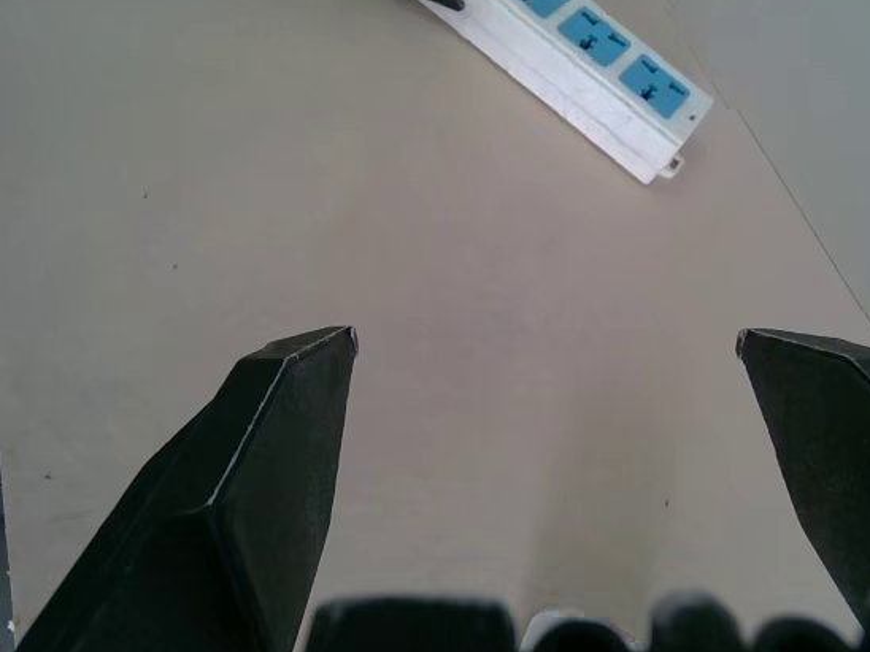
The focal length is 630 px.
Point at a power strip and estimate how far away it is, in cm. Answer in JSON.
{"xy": [527, 18], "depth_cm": 32.2}
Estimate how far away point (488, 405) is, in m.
0.252
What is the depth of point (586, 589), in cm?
23.1
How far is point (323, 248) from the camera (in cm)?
25.7
